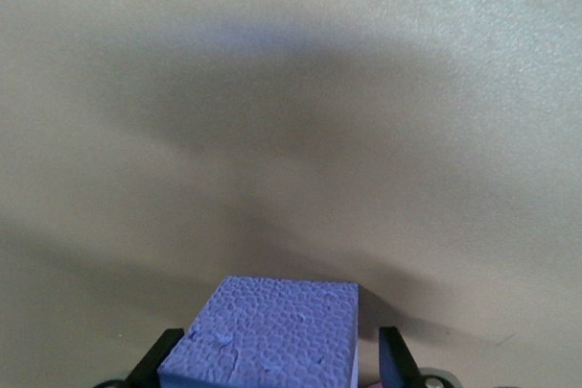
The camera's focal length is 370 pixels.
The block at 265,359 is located 4.9 centimetres from the end effector's fingertips.
